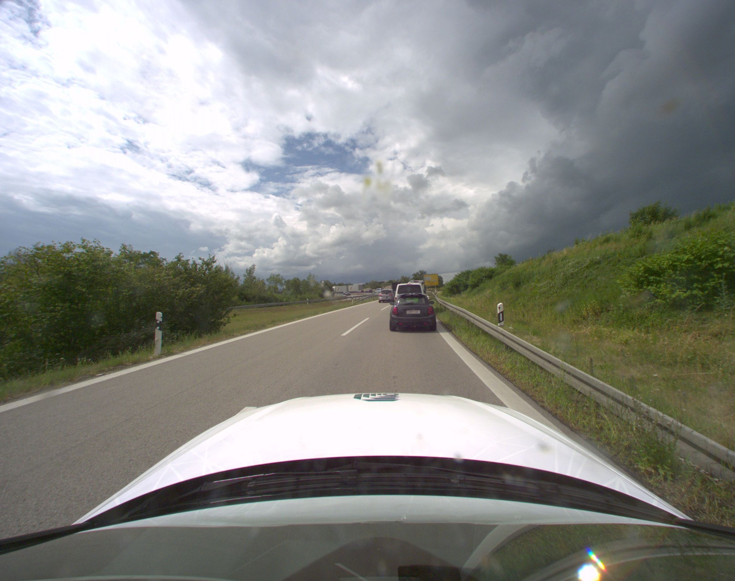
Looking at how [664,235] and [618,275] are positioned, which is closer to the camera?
[618,275]

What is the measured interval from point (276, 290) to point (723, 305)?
237ft

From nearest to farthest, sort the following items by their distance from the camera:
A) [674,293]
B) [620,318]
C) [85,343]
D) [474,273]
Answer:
[674,293] → [620,318] → [85,343] → [474,273]

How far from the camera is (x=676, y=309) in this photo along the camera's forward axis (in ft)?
28.3

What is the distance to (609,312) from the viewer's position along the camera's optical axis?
1036 cm

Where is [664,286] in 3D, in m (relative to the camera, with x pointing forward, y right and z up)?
(8.79, 9.33, 0.06)

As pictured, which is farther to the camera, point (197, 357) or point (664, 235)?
point (664, 235)

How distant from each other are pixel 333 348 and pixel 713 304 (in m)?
11.1

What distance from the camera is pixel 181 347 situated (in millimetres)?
7936

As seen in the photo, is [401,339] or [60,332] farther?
[60,332]

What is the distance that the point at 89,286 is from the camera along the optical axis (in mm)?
10456

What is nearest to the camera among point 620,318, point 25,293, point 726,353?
point 726,353

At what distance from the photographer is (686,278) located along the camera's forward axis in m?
8.61

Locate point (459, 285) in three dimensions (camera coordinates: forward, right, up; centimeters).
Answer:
(5374, 1690, 72)

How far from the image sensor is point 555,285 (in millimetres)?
16259

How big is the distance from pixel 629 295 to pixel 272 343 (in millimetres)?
12744

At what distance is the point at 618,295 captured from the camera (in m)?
11.1

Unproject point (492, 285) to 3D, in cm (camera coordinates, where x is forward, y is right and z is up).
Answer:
(3320, 1450, 41)

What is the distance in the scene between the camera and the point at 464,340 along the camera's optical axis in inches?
309

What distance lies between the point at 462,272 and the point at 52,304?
58.2m

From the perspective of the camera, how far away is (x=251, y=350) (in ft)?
24.3

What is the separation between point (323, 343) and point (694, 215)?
73.8ft

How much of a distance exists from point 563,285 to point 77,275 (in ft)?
73.4
